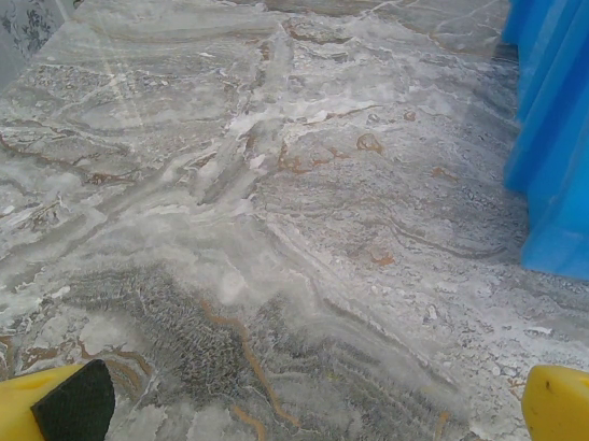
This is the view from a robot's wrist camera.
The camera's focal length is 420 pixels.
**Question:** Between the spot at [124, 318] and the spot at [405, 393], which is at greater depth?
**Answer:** the spot at [124, 318]

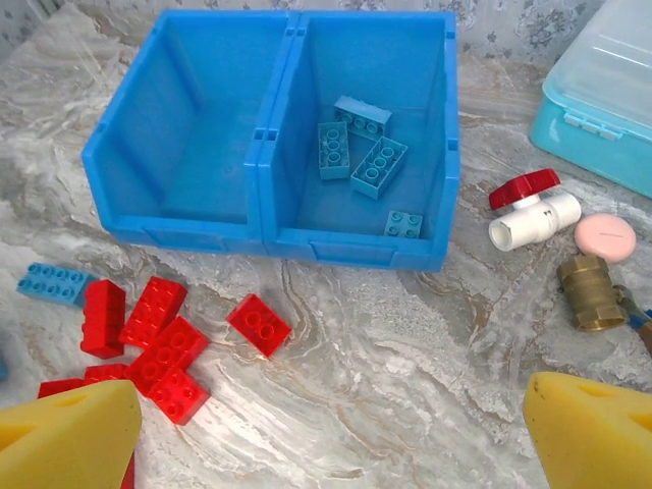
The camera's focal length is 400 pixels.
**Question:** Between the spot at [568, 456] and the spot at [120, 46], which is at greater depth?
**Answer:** the spot at [120, 46]

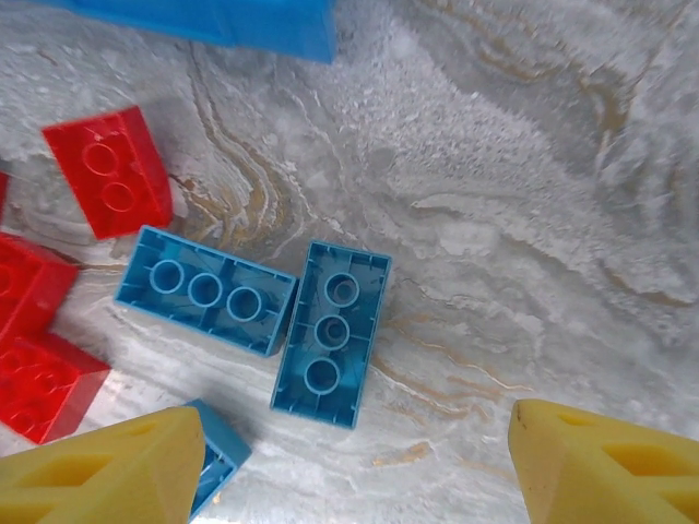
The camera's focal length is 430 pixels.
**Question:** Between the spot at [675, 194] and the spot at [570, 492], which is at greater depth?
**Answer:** the spot at [675, 194]

